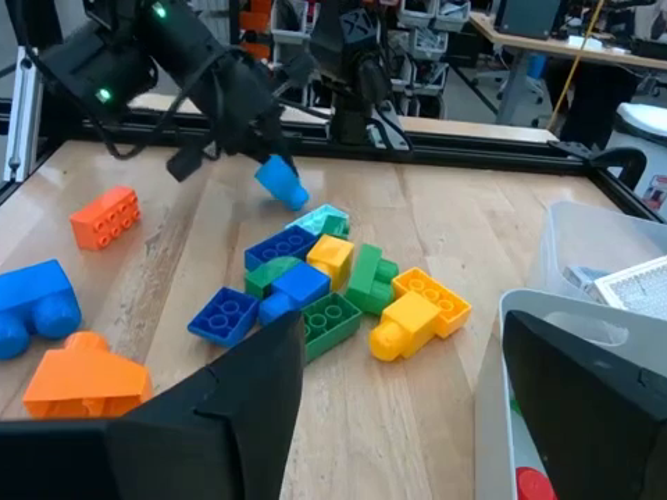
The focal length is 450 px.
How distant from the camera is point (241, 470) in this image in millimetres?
66

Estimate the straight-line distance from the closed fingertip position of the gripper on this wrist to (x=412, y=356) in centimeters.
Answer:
24.8

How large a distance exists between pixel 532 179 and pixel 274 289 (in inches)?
17.37

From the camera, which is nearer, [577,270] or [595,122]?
[577,270]

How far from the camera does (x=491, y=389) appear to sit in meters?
0.265

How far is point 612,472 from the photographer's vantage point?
6.4 cm

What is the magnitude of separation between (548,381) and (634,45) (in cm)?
257.4

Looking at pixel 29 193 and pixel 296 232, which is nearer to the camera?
pixel 296 232

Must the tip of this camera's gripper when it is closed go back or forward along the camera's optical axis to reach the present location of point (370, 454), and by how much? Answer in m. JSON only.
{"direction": "forward", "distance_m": 0.171}

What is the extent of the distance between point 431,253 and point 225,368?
0.400 meters

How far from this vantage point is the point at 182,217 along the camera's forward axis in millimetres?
465

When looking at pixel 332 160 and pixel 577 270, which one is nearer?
pixel 577 270

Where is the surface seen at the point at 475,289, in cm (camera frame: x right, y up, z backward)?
(13.4, -3.7, -41.6)

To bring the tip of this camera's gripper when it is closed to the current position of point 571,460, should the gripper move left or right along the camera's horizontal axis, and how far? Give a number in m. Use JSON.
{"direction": "right", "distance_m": 0.024}

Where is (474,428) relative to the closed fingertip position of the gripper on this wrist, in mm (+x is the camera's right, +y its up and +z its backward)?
(78, -102, -189)

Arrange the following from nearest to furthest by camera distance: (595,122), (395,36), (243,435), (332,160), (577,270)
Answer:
(243,435)
(577,270)
(332,160)
(395,36)
(595,122)

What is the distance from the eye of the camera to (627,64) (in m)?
1.995

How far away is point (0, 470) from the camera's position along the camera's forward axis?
3.8 cm

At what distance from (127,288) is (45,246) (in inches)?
3.83

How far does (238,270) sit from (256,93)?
16.0 centimetres

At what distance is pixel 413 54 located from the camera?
2083mm

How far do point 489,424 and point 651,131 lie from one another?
6.325 feet

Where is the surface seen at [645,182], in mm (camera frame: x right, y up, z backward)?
(1323, 286, -1815)

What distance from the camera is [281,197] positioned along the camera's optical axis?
1.577ft

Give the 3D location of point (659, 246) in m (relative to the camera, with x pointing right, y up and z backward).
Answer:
(0.307, 0.003, -0.401)

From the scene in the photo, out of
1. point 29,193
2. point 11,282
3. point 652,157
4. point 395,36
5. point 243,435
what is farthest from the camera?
point 395,36

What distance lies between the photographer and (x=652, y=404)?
0.059 m
